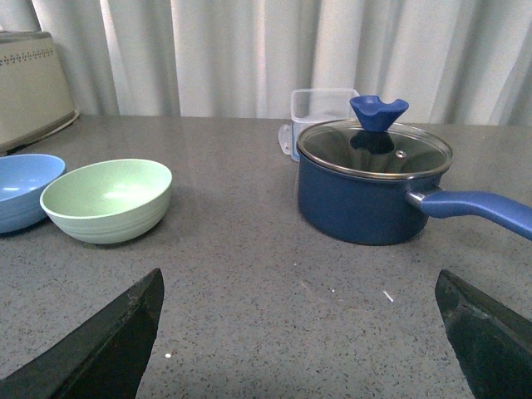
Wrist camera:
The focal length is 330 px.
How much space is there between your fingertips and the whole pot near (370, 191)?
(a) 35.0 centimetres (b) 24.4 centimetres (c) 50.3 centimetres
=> (b) 24.4 centimetres
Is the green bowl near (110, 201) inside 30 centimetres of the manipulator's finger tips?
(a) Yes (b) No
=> (b) No
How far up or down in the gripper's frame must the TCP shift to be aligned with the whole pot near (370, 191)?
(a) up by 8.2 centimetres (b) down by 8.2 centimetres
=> (b) down by 8.2 centimetres
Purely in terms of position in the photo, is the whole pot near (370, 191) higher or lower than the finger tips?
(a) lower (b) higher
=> (b) higher
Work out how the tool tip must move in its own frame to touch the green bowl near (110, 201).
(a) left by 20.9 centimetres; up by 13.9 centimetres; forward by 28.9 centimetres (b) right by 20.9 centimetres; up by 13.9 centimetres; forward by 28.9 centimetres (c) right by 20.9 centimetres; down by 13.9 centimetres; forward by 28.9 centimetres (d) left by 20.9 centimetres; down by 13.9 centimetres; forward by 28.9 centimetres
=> (d) left by 20.9 centimetres; down by 13.9 centimetres; forward by 28.9 centimetres
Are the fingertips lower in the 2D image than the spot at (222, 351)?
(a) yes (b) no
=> (b) no
